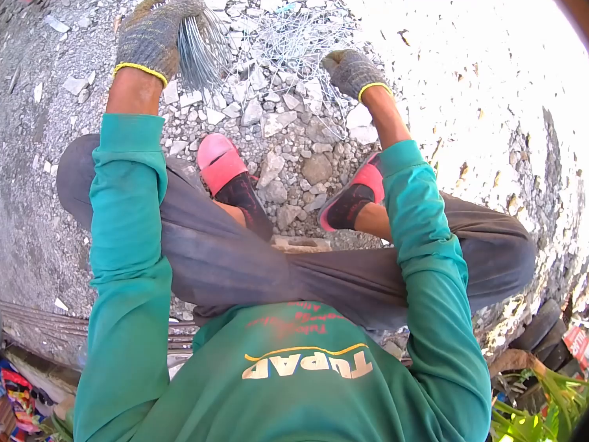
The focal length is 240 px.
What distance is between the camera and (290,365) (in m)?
0.218

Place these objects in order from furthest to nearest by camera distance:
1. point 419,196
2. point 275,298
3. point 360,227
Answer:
point 360,227 > point 275,298 > point 419,196

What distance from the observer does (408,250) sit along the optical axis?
0.331m

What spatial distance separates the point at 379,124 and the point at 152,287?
1.254ft

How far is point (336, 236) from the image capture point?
729mm

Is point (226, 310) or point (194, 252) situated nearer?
point (194, 252)

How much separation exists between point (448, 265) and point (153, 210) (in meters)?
0.379

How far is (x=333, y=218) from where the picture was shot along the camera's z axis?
2.096ft

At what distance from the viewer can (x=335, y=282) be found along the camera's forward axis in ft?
1.198

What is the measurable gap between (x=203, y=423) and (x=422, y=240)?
1.108 feet

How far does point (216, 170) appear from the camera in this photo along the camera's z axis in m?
0.587

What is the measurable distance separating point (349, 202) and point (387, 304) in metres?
0.302

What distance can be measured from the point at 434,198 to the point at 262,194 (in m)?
0.452

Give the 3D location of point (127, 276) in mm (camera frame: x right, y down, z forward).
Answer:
(-184, 61, 219)

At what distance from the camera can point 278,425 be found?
14.0 centimetres

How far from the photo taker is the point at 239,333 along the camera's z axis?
279mm

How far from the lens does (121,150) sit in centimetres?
18.1

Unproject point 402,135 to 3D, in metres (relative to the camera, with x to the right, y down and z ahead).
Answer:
(0.164, -0.127, 0.321)

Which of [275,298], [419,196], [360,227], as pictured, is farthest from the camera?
[360,227]

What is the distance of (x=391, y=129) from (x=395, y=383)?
32.6 centimetres

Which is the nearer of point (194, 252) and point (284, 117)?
point (194, 252)

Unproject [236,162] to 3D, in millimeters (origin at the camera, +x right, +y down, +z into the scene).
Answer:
(-143, -148, 582)
